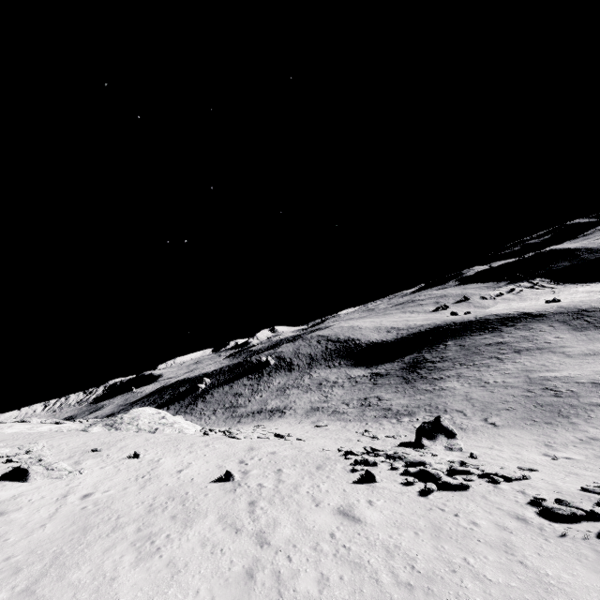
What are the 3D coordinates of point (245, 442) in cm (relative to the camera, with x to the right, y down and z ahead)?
(-429, 1118, 2347)

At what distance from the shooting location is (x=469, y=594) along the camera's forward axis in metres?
6.98

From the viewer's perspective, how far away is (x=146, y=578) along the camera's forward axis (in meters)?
8.12

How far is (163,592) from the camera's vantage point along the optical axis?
761cm

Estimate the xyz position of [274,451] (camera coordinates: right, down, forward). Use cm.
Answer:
(-175, 1027, 2034)

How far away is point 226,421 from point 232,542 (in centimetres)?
6006

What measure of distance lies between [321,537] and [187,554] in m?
4.07

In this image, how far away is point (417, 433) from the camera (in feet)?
79.0

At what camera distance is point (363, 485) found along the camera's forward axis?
1350 centimetres

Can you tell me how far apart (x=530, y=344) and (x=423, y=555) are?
52954 mm

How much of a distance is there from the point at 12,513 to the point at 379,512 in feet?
46.3

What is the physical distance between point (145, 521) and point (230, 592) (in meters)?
5.33

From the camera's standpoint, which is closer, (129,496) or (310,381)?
(129,496)

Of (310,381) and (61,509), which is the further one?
(310,381)

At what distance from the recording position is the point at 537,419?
2497 centimetres

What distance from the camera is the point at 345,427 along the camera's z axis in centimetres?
3569

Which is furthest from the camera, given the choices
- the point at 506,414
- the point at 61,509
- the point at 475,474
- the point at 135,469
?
the point at 506,414

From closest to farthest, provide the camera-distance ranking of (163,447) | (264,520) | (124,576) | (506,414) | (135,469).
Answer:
(124,576)
(264,520)
(135,469)
(163,447)
(506,414)

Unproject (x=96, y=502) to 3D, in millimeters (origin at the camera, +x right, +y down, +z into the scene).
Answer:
(-8597, 8518, 12648)

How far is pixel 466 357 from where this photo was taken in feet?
172

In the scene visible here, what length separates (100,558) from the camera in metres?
9.01

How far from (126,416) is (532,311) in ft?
255

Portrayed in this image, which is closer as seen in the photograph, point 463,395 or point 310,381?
point 463,395
